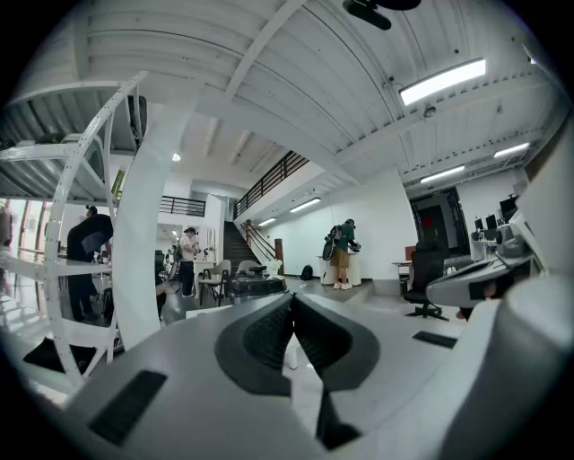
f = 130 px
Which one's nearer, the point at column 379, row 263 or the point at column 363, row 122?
point at column 363, row 122
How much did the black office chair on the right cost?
Can't tell from the photo.
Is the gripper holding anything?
No, it doesn't appear to be holding anything.
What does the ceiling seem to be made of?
It seems to be made of ridged metal panels with beams, all painted white.
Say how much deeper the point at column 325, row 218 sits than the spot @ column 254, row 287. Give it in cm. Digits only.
330
